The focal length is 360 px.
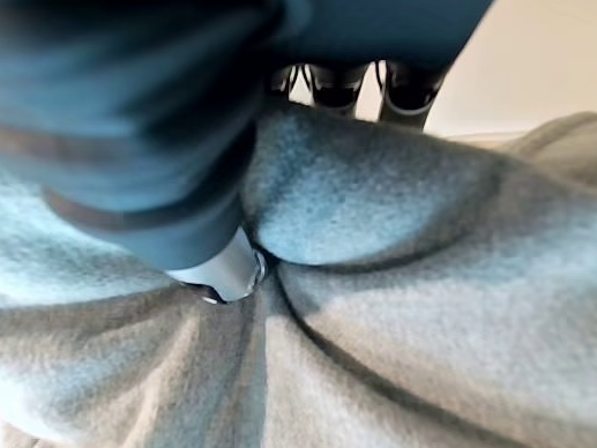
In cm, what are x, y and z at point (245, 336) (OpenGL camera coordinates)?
(-1.5, -3.1, -9.7)

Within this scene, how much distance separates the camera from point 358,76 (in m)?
0.110

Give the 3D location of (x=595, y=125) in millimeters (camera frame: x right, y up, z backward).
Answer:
(89, 29, -125)

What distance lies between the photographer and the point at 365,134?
0.081m

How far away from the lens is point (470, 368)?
0.084m

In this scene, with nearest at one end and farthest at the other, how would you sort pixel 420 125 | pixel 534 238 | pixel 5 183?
pixel 5 183, pixel 534 238, pixel 420 125

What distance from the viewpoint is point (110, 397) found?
0.086m

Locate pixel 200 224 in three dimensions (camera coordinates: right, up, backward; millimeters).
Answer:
(-18, 0, -64)

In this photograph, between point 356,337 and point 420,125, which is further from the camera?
point 420,125

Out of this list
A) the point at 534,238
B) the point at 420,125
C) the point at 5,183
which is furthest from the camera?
the point at 420,125

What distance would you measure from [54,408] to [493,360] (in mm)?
105

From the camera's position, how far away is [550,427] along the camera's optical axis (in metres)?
0.079

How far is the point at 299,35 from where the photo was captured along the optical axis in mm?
69

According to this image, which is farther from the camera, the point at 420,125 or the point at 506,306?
the point at 420,125

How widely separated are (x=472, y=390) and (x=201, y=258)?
6.7 centimetres

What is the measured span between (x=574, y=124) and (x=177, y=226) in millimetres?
131

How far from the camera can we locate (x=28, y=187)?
2.41 inches

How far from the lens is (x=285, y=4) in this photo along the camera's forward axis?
5.7cm

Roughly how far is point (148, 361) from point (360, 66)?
87 millimetres

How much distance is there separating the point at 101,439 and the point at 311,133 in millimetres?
92

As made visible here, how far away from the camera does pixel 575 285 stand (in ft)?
0.262

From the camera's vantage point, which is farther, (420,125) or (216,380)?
(420,125)

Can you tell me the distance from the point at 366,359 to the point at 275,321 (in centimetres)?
2.5
